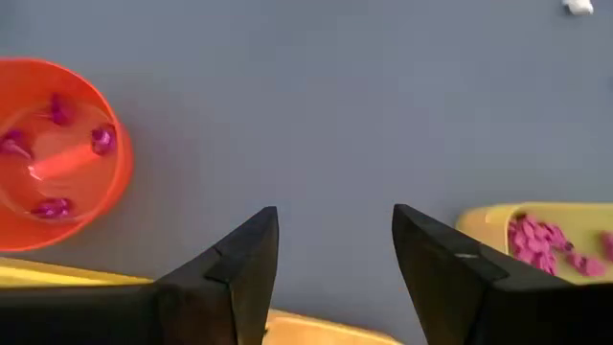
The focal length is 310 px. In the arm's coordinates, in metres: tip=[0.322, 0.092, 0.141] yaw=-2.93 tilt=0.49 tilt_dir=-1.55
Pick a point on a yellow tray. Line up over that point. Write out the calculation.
Yellow tray: pixel (581, 219)
Where the gripper would land: (299, 216)
Offset right in the image ≈ 0.262 m
Offset up in the image ≈ -0.002 m
Image right, in the arm's axes = (cos(yaw), sin(yaw)) = (cos(-2.93), sin(-2.93)) = (-0.978, -0.210)
Image up, in the arm's axes = (-sin(yaw), cos(yaw)) = (0.210, -0.978)
Move = offset right × image right + offset up × image up = 0.262 × (-0.978, -0.210) + (-0.002) × (0.210, -0.978) = (-0.257, -0.053) m
Target = tip + move = (0.322, 0.092) + (-0.257, -0.053) = (0.065, 0.039) m
Distance to move = √((-0.257)² + (-0.053)²) = 0.262 m
Already lined up (within 0.02 m)? 0.262 ≥ 0.02, so no
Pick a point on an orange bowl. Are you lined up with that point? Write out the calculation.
Orange bowl: pixel (34, 80)
Where the gripper would land: (299, 216)
Offset right in the image ≈ -0.185 m
Offset up in the image ≈ 0.092 m
Image right, in the arm's axes = (cos(yaw), sin(yaw)) = (cos(-2.93), sin(-2.93)) = (-0.978, -0.210)
Image up, in the arm's axes = (-sin(yaw), cos(yaw)) = (0.210, -0.978)
Move = offset right × image right + offset up × image up = -0.185 × (-0.978, -0.210) + 0.092 × (0.210, -0.978) = (0.200, -0.051) m
Target = tip + move = (0.322, 0.092) + (0.200, -0.051) = (0.522, 0.041) m
Distance to move = √(0.200² + (-0.051)²) = 0.206 m
Lined up (within 0.02 m)? 0.206 ≥ 0.02, so no
